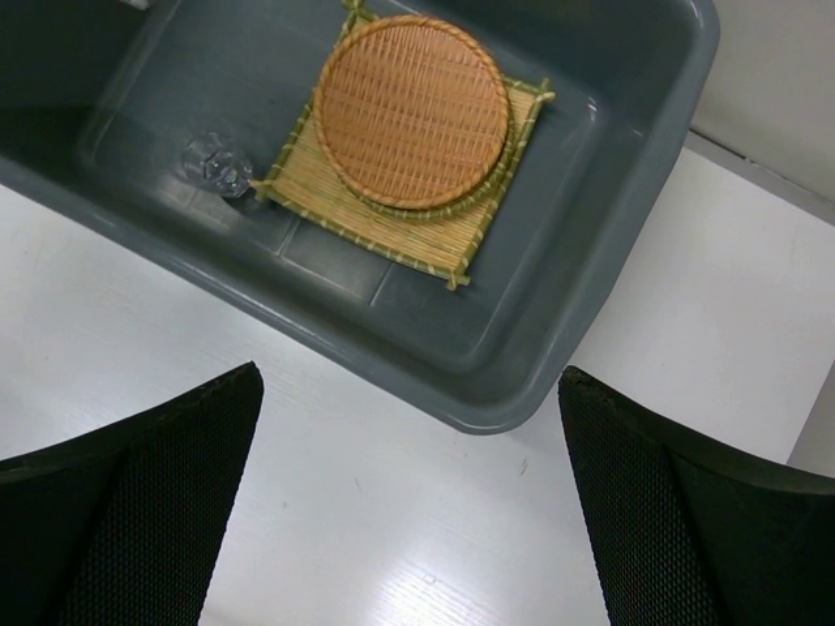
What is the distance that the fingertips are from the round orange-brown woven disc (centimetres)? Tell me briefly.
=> Around 39.1 centimetres, I'd say.
